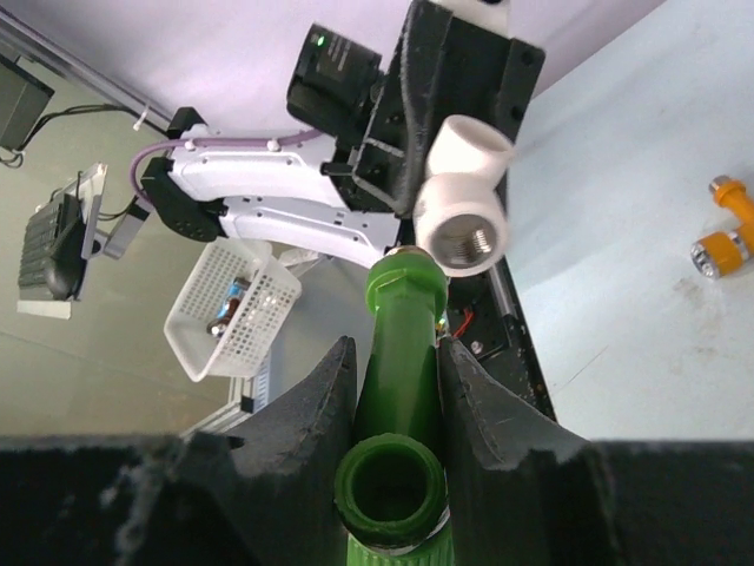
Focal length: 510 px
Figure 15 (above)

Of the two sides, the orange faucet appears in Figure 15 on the right.
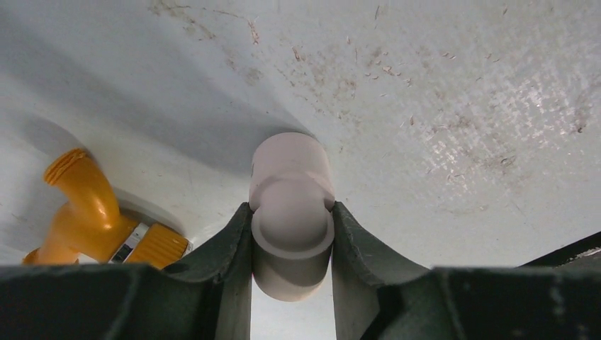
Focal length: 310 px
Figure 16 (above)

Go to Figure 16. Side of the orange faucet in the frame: left.
